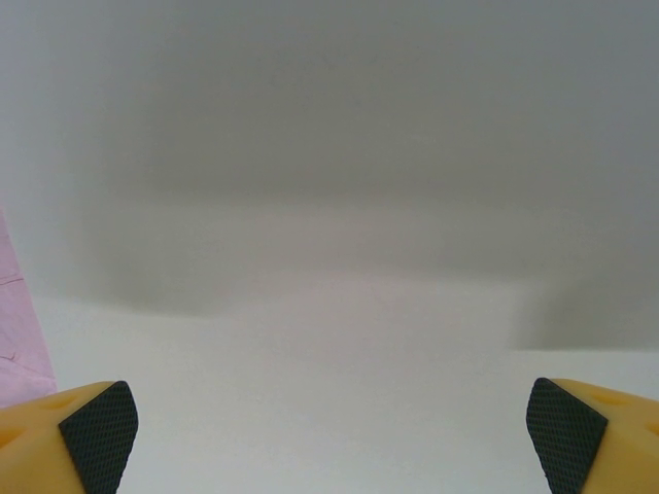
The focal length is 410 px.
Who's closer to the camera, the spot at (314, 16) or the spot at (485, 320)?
The spot at (314, 16).
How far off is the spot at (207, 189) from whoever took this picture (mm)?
95 millimeters.
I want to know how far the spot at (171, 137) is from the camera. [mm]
91 millimeters.
